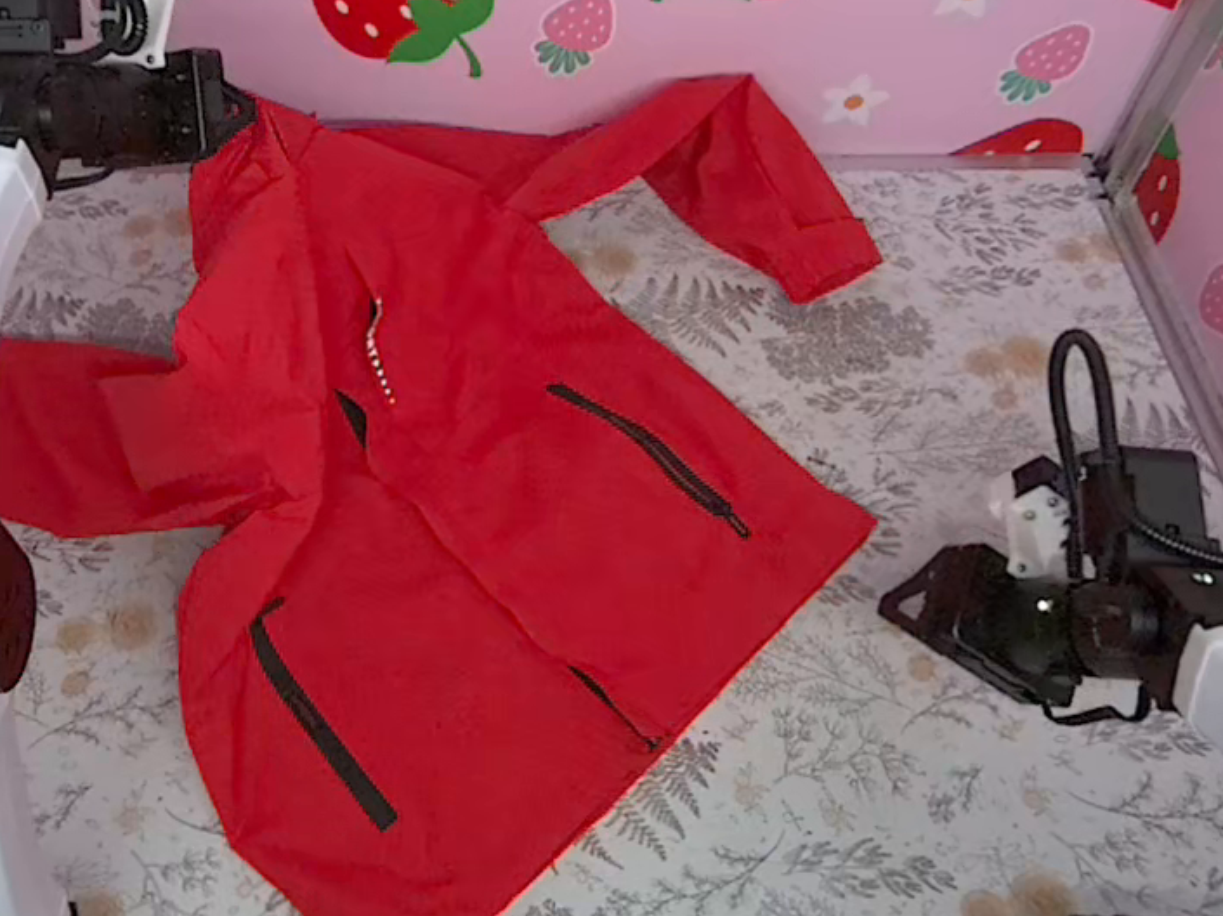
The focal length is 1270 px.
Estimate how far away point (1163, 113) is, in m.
1.196
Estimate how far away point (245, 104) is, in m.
0.852
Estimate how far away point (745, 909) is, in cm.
81.3
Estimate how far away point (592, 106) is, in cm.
118.4
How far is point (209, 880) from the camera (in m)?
0.826
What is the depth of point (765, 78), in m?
1.150
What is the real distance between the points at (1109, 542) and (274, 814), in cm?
54.3
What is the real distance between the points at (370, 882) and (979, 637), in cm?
41.3
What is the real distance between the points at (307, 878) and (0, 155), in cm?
50.8
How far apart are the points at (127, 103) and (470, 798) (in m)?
0.505
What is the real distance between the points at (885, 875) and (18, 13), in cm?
75.3
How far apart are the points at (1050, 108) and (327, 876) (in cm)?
94.8
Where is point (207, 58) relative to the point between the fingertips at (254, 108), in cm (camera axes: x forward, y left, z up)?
-10.1, 1.2, 1.6
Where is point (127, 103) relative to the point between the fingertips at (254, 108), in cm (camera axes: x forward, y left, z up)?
-12.2, 5.5, -1.4
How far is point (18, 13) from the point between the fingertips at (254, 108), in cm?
21.8
